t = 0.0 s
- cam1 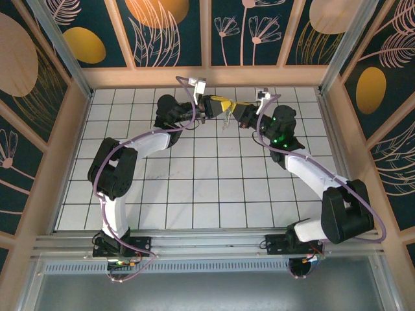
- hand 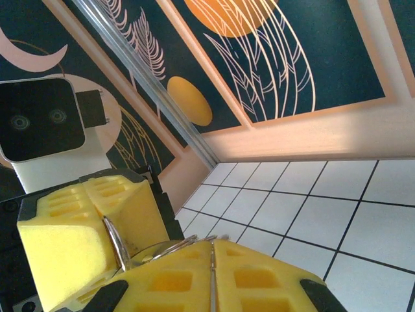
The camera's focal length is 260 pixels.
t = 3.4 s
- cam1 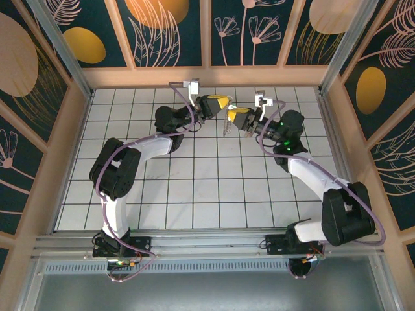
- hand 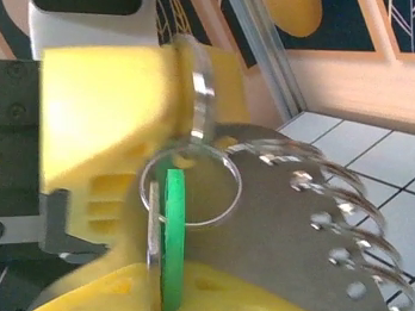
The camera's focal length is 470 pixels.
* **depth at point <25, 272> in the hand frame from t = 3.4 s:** 9.0 inches.
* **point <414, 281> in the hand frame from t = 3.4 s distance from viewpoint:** 18.8 inches.
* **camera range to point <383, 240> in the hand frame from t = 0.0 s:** 14.0 inches.
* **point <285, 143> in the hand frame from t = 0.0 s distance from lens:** 25.1 inches.
